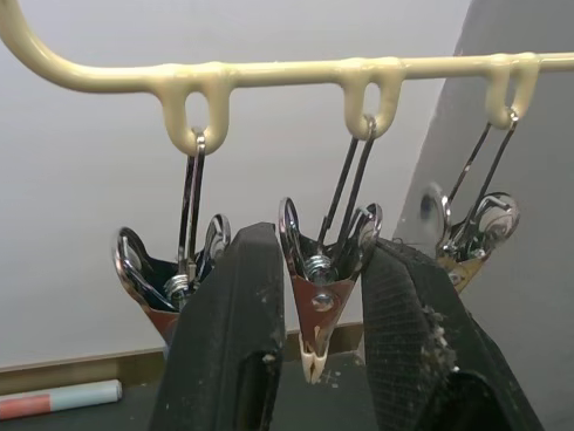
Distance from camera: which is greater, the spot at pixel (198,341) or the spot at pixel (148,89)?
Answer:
The spot at pixel (148,89).
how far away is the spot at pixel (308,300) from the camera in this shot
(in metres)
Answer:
0.113 m.
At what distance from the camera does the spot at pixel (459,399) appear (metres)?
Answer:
0.063 m.
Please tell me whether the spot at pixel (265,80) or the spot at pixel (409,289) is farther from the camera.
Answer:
The spot at pixel (265,80).
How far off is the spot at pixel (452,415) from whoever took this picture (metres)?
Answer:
0.064 m.
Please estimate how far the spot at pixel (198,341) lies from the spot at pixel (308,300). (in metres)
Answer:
0.052 m.
